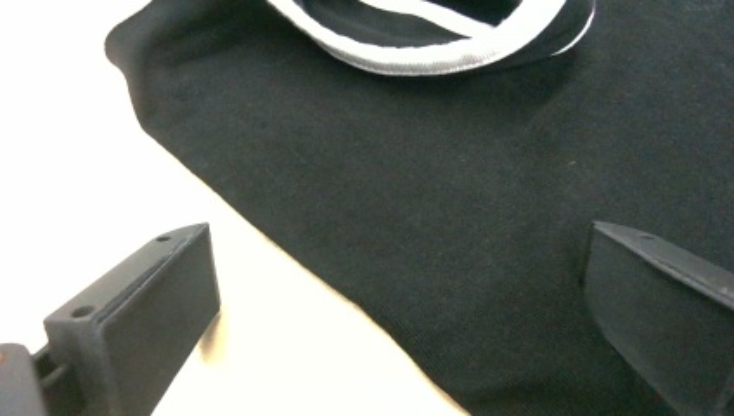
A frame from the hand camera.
- the black cloth at pixel column 450, row 215 z distance from camera: 9.6 cm
- viewer distance to the spot at pixel column 326, row 82: 12.5 cm
- depth reading for the spot at pixel column 151, row 312: 6.5 cm
- distance camera to the spot at pixel column 660, row 318: 6.7 cm
- camera depth of the spot at pixel column 212, row 321: 8.9 cm
- range to the spot at pixel column 698, row 151: 10.4 cm
